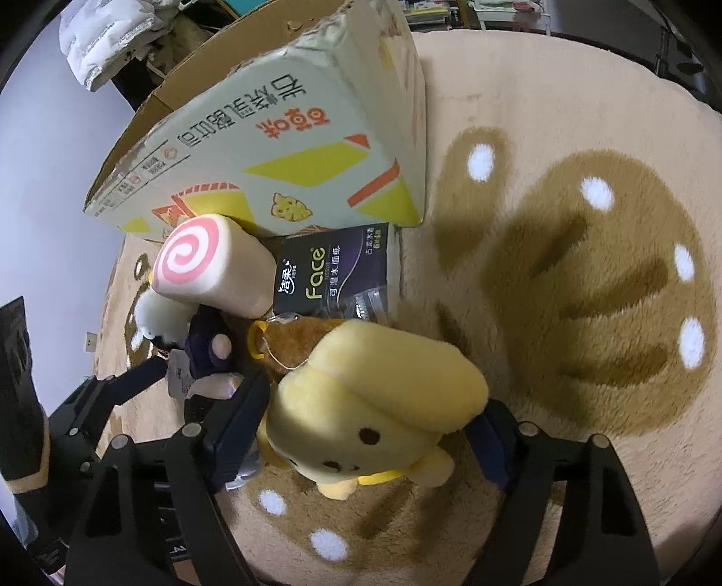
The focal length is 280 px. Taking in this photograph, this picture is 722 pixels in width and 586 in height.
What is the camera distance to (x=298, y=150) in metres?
0.088

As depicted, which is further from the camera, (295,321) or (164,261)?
(164,261)

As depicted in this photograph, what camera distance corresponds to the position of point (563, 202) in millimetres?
109

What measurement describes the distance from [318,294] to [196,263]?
69 millimetres

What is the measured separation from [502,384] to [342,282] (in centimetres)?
8.6

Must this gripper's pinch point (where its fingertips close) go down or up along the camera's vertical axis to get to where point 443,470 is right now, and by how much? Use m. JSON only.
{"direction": "down", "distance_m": 0.026}

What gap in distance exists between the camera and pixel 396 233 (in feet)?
0.441

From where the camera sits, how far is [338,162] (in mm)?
93

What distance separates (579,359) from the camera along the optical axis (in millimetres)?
93

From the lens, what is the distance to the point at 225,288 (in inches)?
5.12

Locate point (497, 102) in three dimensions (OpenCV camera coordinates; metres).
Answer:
(0.094, -0.134, 0.137)

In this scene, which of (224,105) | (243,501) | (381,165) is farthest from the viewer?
(243,501)

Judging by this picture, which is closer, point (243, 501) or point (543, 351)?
point (543, 351)

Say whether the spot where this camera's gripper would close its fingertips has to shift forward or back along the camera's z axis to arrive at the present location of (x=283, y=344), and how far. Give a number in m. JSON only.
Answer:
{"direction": "back", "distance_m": 0.032}

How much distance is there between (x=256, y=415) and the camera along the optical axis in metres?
0.089

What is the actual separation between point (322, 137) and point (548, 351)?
124mm

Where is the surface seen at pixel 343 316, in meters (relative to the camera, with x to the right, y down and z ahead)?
(-0.007, 0.008, 0.124)

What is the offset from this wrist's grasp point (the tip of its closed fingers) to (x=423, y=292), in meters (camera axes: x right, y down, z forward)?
(0.029, -0.040, 0.003)

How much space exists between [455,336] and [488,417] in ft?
0.162

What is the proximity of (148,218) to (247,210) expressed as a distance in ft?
0.287

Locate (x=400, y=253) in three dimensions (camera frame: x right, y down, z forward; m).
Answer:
(0.021, -0.024, 0.142)

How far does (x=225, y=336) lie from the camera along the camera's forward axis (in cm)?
15.9

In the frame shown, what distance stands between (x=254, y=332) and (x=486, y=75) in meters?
0.255

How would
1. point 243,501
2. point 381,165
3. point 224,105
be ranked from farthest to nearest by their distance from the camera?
point 243,501
point 381,165
point 224,105

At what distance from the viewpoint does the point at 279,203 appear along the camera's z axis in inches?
5.04

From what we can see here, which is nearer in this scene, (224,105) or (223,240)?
(224,105)

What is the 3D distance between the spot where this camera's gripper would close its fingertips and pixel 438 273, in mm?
61
